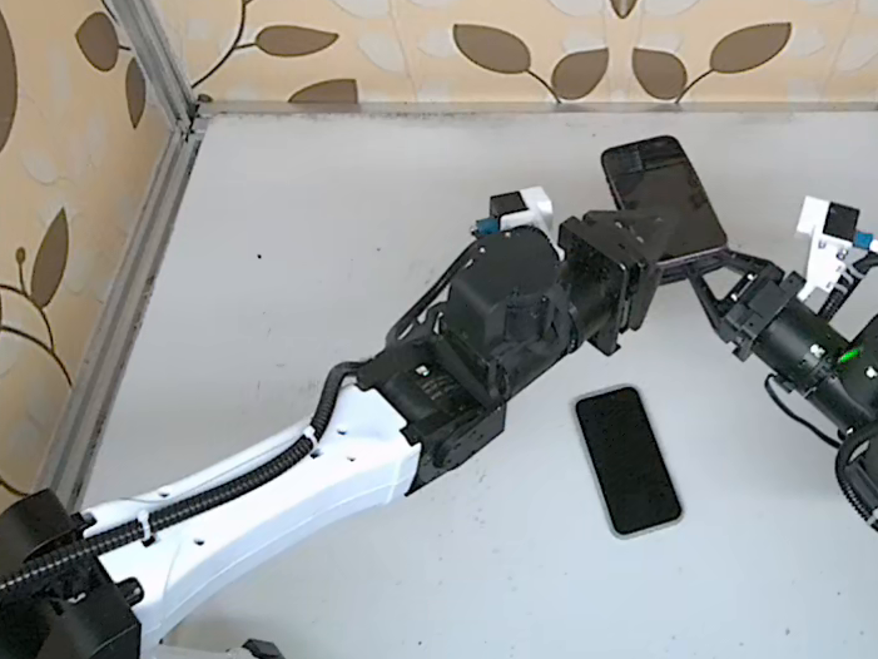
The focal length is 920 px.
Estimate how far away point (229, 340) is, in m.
1.017
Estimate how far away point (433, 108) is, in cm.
125.1
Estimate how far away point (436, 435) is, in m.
0.555
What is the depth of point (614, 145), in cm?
82.5
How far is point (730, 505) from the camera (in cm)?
88.8
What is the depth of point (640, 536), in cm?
87.0
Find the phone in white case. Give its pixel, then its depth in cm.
(630, 467), 90.3 cm
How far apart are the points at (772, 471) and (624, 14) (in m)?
0.571
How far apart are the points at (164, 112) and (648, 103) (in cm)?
65.3
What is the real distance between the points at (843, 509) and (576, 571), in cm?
29.3
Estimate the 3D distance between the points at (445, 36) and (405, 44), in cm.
5.3
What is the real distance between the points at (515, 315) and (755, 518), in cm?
44.2
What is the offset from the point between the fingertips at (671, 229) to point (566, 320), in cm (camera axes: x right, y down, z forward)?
-8.5, 6.0, -10.0
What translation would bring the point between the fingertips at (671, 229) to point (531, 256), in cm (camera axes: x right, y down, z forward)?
-10.7, 1.2, -16.4
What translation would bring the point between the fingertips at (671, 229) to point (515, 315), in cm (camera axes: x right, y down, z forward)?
-11.7, 4.8, -17.1
